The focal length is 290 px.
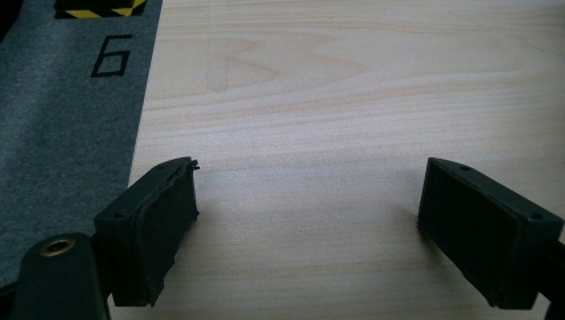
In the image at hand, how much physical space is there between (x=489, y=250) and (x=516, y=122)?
85mm

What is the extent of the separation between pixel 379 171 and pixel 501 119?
0.062 metres

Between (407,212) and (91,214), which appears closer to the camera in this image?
(407,212)

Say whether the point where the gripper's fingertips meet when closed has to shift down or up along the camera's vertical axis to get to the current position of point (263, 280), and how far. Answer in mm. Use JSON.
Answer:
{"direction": "down", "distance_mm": 32}

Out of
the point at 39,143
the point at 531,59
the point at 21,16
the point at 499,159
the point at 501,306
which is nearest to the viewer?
the point at 501,306

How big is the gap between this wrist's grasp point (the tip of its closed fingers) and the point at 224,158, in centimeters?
3.4

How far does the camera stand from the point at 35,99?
3.052ft

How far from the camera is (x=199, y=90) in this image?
132 mm

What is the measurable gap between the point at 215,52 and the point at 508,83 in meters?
0.139

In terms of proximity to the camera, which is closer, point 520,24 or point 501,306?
point 501,306

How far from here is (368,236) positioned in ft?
0.331

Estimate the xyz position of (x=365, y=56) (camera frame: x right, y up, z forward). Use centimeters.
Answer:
(4.1, 5.1, 14.1)

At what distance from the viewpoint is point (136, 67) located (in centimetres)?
100.1

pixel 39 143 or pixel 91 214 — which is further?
pixel 39 143

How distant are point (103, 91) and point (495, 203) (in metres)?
1.116

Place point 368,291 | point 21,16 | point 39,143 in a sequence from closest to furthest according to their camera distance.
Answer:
point 368,291 → point 39,143 → point 21,16

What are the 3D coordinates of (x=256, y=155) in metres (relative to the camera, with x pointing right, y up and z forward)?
(-0.010, 0.002, 0.116)

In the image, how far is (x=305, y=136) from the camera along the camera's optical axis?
120 mm

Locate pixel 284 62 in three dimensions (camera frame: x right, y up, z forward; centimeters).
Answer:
(0.1, 4.7, 13.9)

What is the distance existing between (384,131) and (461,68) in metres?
0.056

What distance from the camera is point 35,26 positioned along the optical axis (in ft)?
3.604

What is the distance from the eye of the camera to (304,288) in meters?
0.094

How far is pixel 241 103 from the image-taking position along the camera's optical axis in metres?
0.128

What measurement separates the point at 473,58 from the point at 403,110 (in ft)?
0.169

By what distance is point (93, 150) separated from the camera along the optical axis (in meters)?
0.844

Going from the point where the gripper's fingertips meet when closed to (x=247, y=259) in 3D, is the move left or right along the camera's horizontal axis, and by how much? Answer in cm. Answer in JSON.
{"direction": "left", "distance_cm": 2.2}

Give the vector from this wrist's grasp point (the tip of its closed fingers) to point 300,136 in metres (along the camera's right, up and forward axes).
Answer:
(-0.002, 0.017, 0.006)
